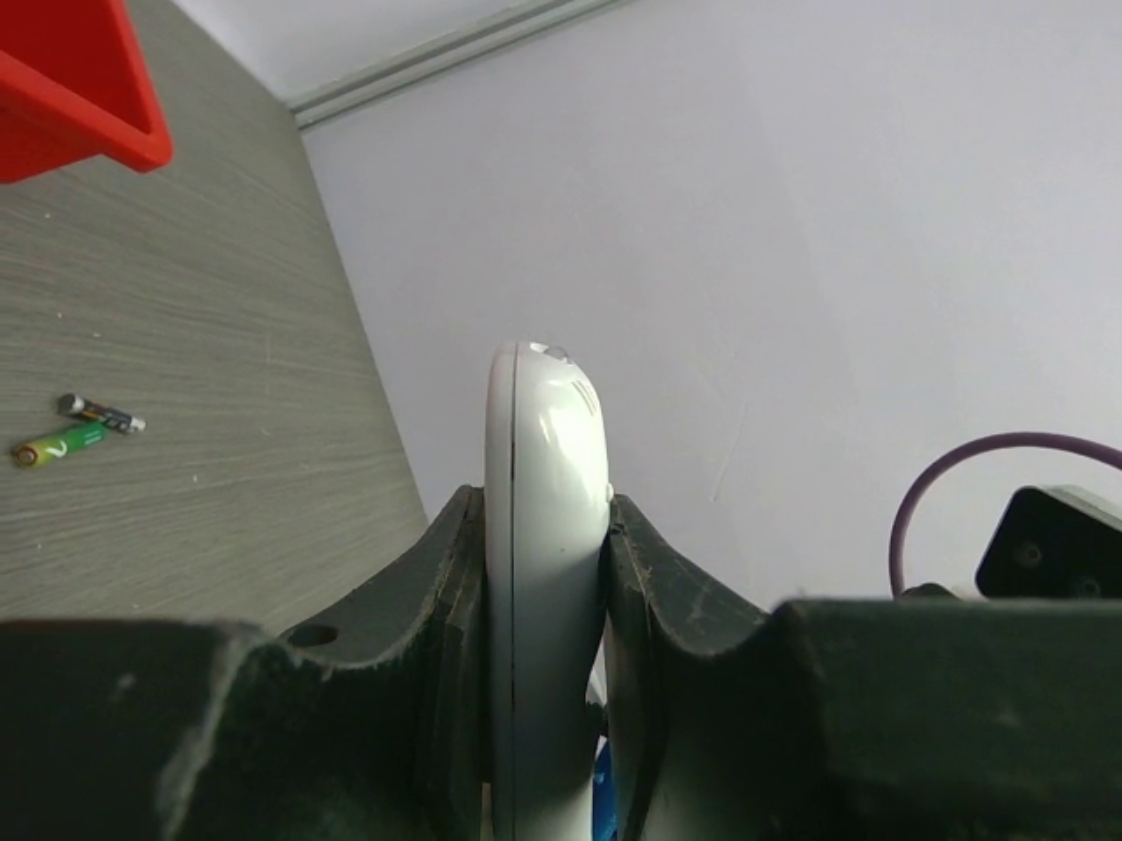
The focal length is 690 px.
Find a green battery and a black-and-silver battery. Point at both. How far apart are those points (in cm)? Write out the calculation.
Green battery: pixel (41, 451), depth ≈ 28.0 cm
Black-and-silver battery: pixel (76, 407), depth ≈ 30.8 cm
Offset in the image plane ≈ 2.0 cm
Depth offset = 30.8 - 28.0 = 2.8 cm
Total distance = √(offset in the image plane² + depth offset²) = √(2.0² + 2.8²) = 3.4 cm
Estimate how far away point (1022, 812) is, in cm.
2.9
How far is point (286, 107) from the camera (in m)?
0.774
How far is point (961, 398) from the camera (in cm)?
73.7
